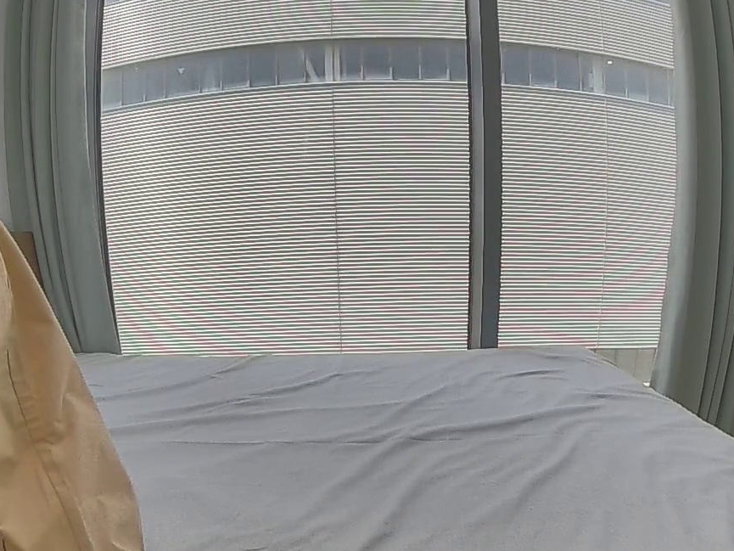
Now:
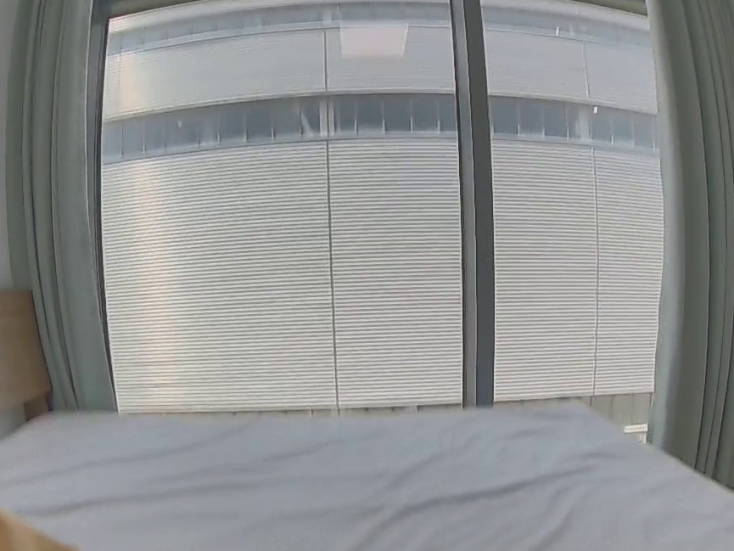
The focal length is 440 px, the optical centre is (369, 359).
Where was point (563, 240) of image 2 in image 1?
[571, 189]
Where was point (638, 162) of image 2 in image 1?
[652, 116]
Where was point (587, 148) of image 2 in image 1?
[600, 100]
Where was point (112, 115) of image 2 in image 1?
[111, 61]
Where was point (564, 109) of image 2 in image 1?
[578, 59]
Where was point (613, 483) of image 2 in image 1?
[615, 426]
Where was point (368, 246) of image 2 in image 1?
[374, 190]
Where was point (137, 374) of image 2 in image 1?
[141, 319]
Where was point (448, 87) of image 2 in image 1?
[458, 34]
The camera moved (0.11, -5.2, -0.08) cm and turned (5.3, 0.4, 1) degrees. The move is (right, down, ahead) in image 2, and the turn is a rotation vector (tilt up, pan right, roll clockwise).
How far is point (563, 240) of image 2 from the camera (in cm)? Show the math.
Match in image 1: (571, 189)
Lens distortion: too large to triangulate
Estimated depth ≈ 144.8 cm
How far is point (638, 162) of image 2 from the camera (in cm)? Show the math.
Match in image 1: (652, 116)
Lens distortion: too large to triangulate
Estimated depth ≈ 139.7 cm
